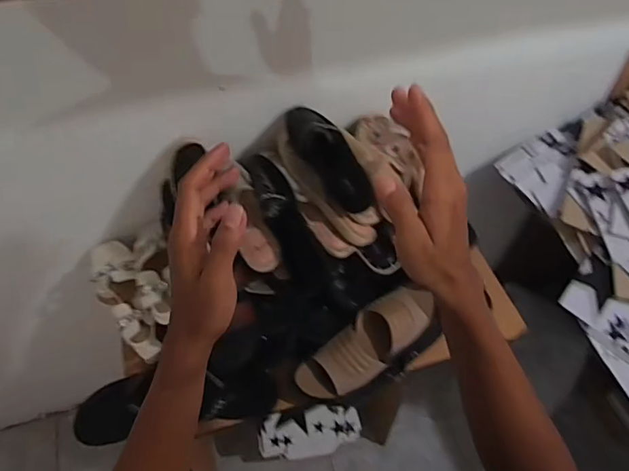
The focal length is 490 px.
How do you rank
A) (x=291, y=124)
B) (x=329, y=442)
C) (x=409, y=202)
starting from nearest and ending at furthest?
(x=409, y=202)
(x=291, y=124)
(x=329, y=442)

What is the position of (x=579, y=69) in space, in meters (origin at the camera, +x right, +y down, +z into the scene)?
(0.621, -0.389, 1.138)

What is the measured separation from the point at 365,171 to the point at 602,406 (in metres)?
1.373

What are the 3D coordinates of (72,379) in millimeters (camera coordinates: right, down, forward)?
(-825, 490, 1658)

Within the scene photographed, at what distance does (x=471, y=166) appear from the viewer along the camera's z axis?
1228mm

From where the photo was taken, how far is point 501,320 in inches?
40.33

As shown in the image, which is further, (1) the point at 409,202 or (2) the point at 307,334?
(2) the point at 307,334

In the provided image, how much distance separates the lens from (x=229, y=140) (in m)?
0.883

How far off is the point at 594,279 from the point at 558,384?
2.358 feet

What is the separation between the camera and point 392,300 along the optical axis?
897 millimetres

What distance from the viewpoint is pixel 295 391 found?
35.17 inches

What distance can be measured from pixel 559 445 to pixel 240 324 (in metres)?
0.536

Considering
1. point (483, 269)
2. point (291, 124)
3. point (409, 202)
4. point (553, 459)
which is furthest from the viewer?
point (483, 269)

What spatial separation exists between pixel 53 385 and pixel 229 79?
1.337 metres

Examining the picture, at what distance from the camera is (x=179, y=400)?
0.400m

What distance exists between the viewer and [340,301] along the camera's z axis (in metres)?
0.946

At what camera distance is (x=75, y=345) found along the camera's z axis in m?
1.597

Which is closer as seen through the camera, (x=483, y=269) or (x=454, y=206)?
(x=454, y=206)

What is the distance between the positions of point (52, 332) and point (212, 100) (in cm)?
108.9

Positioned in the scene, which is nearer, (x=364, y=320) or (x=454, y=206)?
(x=454, y=206)

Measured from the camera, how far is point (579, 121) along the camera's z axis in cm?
119.3

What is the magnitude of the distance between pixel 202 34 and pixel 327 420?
1.063 meters

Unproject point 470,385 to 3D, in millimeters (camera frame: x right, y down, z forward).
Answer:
(143, 137, 447)
